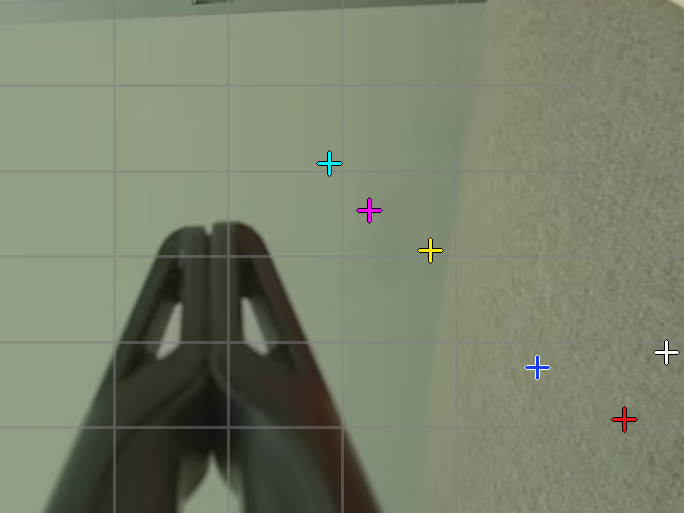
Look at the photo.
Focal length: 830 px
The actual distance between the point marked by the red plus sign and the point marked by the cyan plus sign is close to 43.8 centimeters.
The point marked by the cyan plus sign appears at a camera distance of 66.4 centimeters.
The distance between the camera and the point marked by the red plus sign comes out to 25.2 centimeters.
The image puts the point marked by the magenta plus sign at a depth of 69.6 centimeters.
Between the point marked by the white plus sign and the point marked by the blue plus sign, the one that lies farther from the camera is the point marked by the blue plus sign.
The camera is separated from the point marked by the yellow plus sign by 73.7 centimeters.
